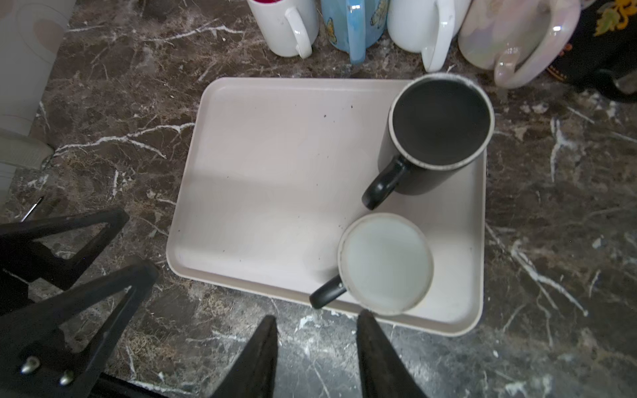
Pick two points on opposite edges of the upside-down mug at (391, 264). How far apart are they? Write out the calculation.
True span ≈ 6.8 cm
Edges: (336, 259), (433, 269)
Span in pixels = sqrt((433 - 336)^2 + (269 - 259)^2) = 98 px
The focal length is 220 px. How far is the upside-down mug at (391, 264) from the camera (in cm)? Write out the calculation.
Distance = focal length * true span / span in pixels = 220 * 6.8 / 98 = 15.3 cm
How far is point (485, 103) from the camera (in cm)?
17.5
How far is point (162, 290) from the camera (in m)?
0.305
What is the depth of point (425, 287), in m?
0.155
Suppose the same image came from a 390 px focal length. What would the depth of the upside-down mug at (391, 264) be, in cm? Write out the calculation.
Distance = focal length * true span / span in pixels = 390 * 6.8 / 98 = 27.1 cm
